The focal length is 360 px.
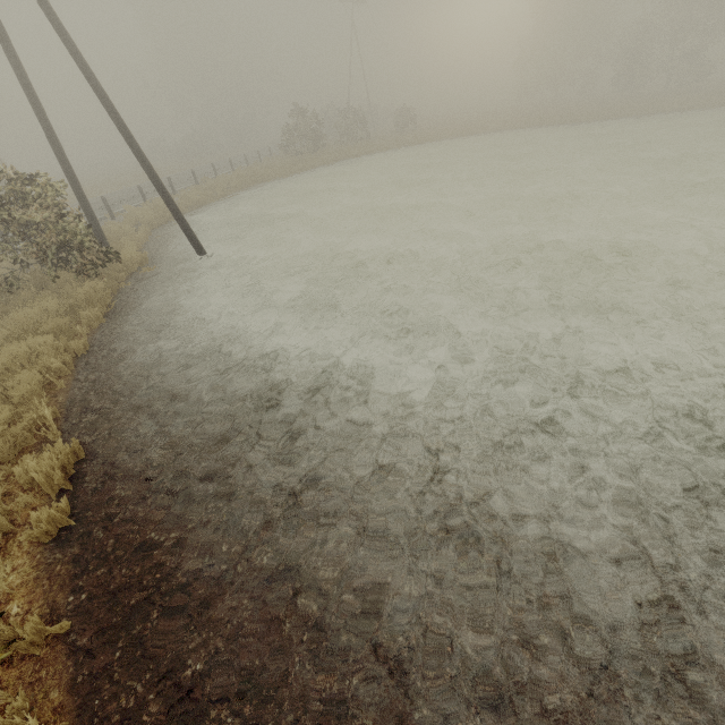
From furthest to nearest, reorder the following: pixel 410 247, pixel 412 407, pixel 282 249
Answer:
pixel 282 249 → pixel 410 247 → pixel 412 407

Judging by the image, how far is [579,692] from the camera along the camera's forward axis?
234 centimetres

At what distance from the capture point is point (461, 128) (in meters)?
31.2

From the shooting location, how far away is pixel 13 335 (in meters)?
7.01

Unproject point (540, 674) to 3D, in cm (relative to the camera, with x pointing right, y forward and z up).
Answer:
(120, 243, -209)

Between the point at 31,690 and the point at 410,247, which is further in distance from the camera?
the point at 410,247

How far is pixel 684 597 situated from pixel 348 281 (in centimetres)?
749

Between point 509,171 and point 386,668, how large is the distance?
19.9 metres

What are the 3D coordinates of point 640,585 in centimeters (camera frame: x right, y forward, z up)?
(215, 281, -172)

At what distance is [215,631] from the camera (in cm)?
284

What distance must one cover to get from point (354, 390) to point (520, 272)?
17.0 feet

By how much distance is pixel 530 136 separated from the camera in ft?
86.5

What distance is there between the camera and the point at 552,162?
58.7 feet

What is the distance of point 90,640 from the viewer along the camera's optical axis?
113 inches

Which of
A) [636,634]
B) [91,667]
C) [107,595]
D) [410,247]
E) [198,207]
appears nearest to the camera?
[636,634]

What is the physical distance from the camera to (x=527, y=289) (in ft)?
24.0

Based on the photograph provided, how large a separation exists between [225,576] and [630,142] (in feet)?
87.5

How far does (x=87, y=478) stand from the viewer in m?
4.30

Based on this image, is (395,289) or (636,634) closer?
(636,634)

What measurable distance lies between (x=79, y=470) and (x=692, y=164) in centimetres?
2113

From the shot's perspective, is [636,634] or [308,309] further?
[308,309]

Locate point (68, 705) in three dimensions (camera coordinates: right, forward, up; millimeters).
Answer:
(-2075, 2559, -2419)
